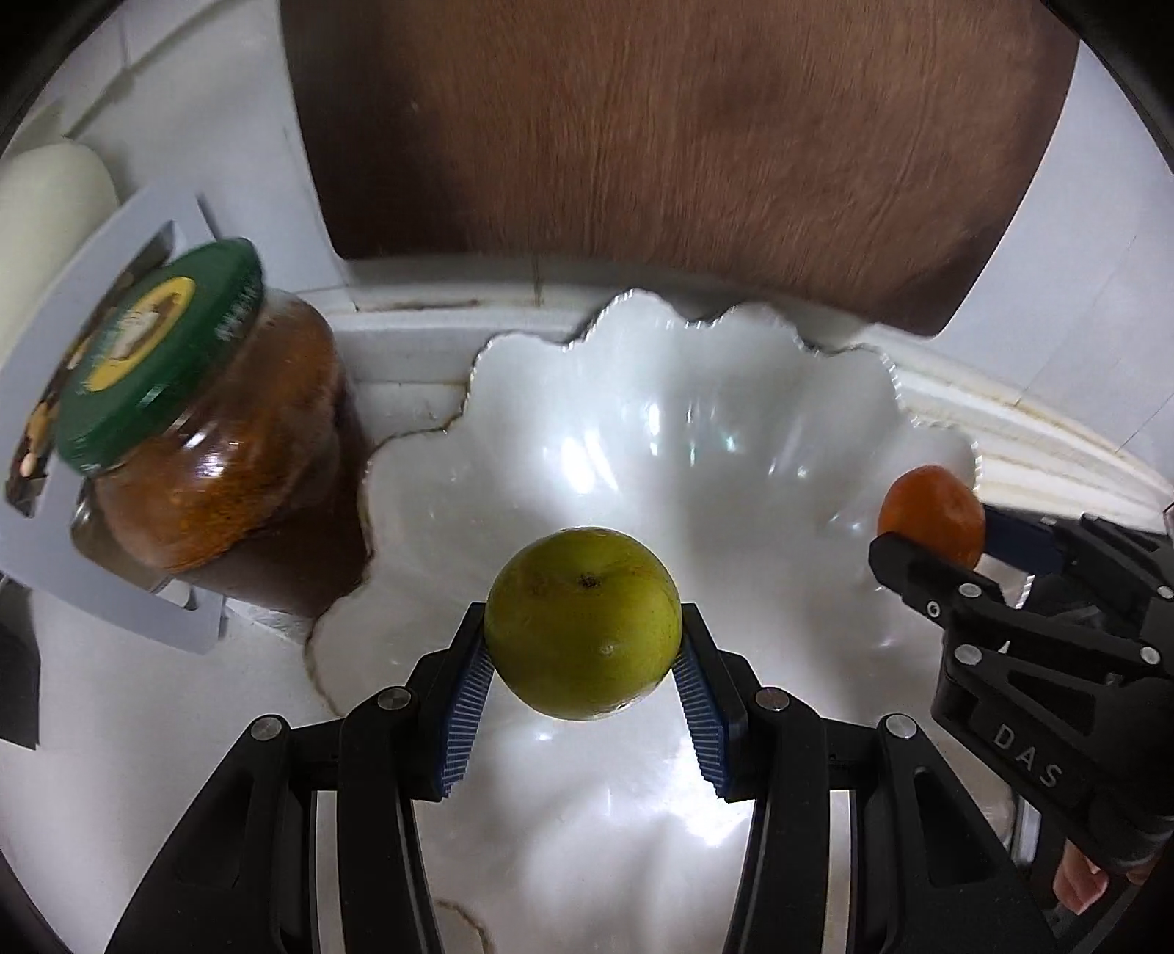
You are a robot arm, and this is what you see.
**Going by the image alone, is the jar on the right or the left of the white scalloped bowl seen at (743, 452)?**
left

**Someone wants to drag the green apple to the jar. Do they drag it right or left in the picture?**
left

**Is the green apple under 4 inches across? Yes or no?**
Yes

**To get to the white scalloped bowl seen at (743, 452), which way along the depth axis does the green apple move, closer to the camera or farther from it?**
farther

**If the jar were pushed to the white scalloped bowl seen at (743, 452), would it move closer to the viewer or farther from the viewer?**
farther

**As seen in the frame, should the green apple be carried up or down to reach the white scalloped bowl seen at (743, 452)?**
up

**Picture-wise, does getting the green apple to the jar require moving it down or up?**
up

